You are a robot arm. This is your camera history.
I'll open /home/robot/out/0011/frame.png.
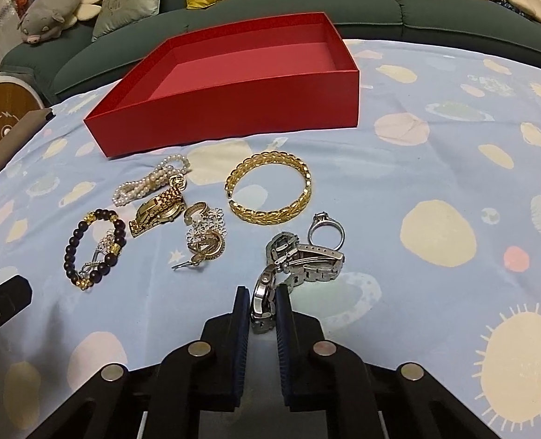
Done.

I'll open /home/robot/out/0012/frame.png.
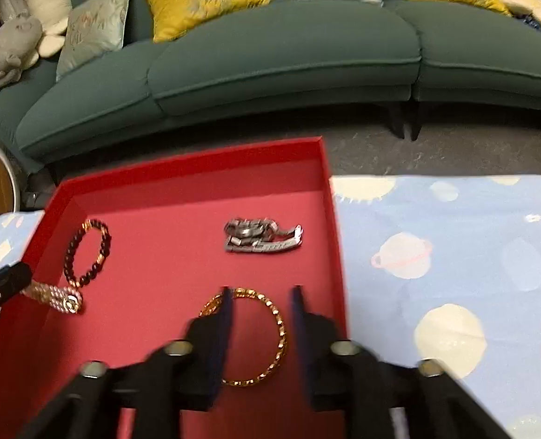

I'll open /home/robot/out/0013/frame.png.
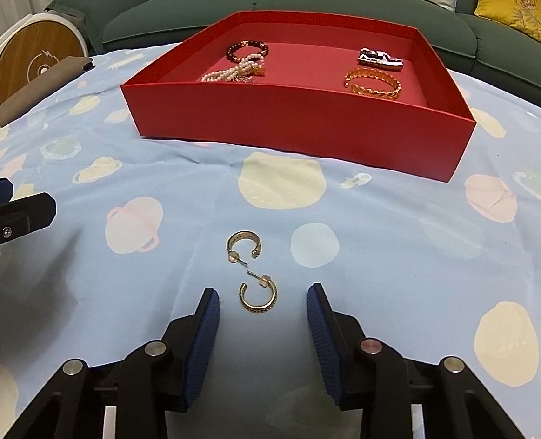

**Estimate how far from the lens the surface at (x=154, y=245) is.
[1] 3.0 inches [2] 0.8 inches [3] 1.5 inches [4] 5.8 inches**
[4] 5.8 inches

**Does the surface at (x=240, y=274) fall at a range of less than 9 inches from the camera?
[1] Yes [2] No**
[1] Yes

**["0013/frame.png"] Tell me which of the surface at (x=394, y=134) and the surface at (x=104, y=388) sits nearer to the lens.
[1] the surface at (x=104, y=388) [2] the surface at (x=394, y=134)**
[1] the surface at (x=104, y=388)

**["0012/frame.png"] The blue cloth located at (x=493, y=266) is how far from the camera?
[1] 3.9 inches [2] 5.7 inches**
[2] 5.7 inches

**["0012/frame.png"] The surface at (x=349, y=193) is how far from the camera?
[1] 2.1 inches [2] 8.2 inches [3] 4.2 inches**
[2] 8.2 inches

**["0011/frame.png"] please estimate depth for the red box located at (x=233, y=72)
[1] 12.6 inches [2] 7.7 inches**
[1] 12.6 inches

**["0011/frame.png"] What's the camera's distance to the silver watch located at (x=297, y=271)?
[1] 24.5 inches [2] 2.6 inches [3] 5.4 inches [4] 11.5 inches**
[3] 5.4 inches

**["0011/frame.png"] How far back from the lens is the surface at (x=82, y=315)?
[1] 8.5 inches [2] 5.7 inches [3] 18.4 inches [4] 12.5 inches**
[2] 5.7 inches

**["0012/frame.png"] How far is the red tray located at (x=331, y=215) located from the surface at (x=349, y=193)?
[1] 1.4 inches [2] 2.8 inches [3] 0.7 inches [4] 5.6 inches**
[2] 2.8 inches

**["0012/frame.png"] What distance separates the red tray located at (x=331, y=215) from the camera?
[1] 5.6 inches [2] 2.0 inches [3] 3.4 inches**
[1] 5.6 inches

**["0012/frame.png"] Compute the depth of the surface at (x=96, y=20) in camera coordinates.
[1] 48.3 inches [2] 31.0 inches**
[2] 31.0 inches

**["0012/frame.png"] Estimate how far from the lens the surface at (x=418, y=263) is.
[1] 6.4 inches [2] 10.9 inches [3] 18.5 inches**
[1] 6.4 inches

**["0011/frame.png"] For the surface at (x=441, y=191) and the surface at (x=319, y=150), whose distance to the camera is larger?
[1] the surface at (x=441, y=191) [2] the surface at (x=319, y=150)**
[2] the surface at (x=319, y=150)

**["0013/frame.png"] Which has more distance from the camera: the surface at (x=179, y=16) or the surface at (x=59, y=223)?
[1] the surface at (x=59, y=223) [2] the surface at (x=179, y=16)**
[2] the surface at (x=179, y=16)

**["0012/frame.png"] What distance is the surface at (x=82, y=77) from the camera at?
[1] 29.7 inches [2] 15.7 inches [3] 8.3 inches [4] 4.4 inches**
[1] 29.7 inches

